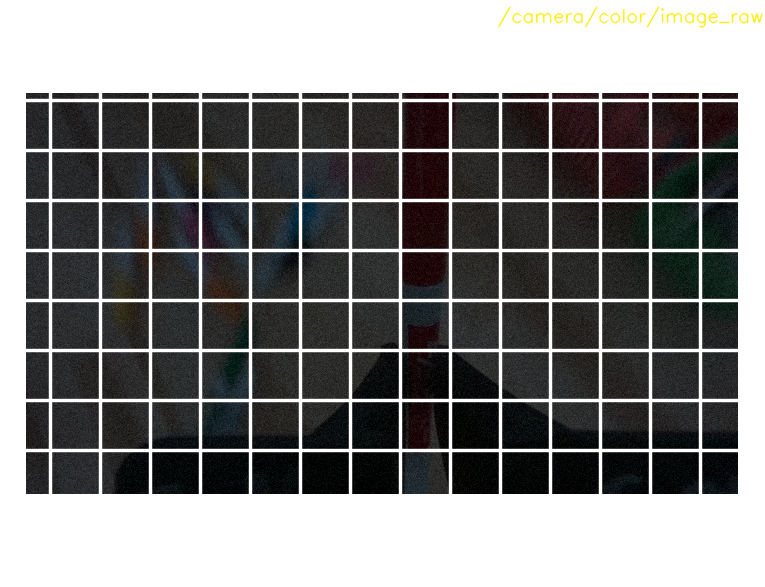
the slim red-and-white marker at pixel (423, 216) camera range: 7.7 cm.
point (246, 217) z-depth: 28.4 cm.
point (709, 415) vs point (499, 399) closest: Point (499, 399).
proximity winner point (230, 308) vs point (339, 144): Point (230, 308).
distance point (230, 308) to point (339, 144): 16.5 cm.
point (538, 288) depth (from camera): 27.7 cm.
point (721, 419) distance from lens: 25.1 cm.
